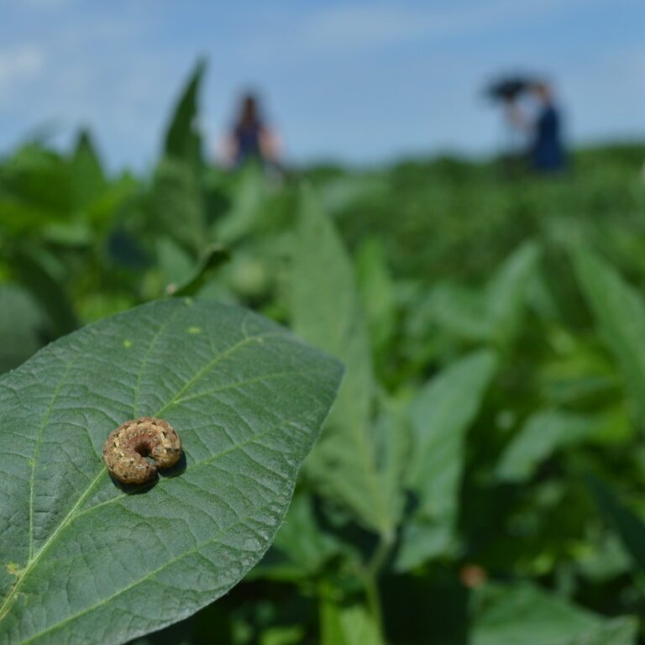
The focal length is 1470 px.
Estimate, in the real 3D scene, the distance from the blurred green leaf at (x=440, y=454) to the large green leaf at (x=352, y=346). Answer in a sentence. The direct distance between the blurred green leaf at (x=440, y=454) and the large green leaf at (x=352, y=346) works out to 8.9 cm.
From where this photo was taken, how far away is the large green leaf at (x=352, y=346)? Answer in a sentence. The distance from the camera to the large green leaf at (x=352, y=346) is 50.7 cm.
